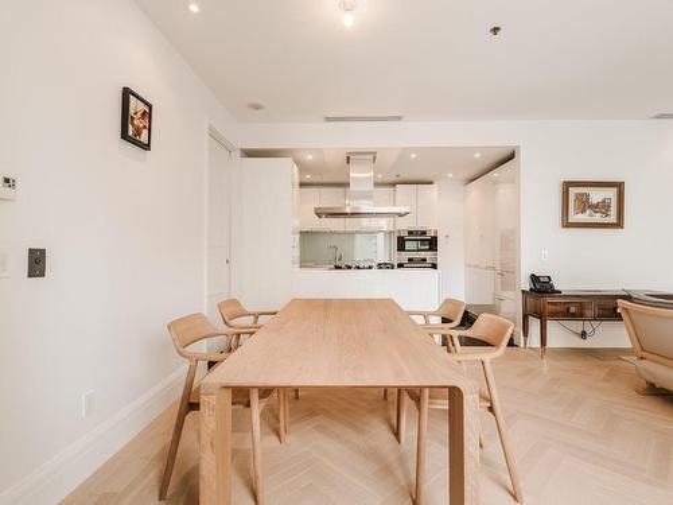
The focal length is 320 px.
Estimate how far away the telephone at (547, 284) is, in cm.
367.0
